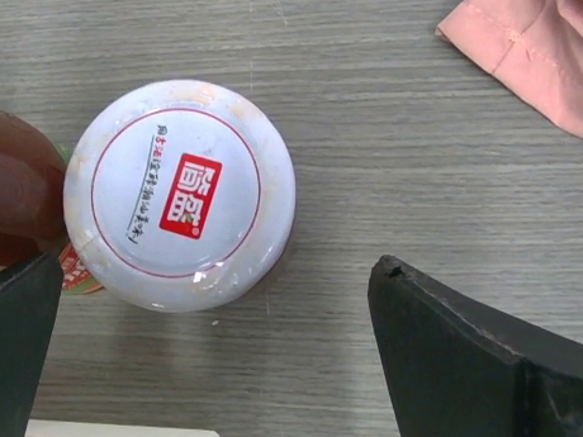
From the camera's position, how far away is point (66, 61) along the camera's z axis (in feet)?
0.796

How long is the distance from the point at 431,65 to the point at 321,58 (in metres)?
0.047

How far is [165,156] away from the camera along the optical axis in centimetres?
13.8

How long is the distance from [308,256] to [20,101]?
0.492ft

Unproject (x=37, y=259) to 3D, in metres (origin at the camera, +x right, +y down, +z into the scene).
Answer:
(-0.065, 0.010, 0.134)

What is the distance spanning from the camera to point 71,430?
0.648 ft

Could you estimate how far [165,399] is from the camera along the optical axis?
0.733 feet

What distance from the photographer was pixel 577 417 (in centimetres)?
6.8

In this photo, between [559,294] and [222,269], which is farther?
[559,294]

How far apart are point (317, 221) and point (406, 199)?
37mm

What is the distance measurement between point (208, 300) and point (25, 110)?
161mm

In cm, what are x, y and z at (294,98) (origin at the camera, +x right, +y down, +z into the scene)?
(0.1, -5.3, 24.0)

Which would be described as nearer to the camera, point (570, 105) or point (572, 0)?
point (572, 0)

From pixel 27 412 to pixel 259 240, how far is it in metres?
0.069

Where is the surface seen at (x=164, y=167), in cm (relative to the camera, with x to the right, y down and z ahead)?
(-3.3, -1.3, 13.8)

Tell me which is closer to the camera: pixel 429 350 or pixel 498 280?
pixel 429 350

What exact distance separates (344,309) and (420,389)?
111 millimetres

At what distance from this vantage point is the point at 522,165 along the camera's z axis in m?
0.236

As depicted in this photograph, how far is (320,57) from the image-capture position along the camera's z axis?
242mm

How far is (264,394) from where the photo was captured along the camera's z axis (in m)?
0.224

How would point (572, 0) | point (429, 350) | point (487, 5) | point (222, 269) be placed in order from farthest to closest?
1. point (487, 5)
2. point (572, 0)
3. point (222, 269)
4. point (429, 350)

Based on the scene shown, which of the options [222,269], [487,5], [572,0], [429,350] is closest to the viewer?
[429,350]

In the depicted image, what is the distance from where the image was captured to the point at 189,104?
140 mm
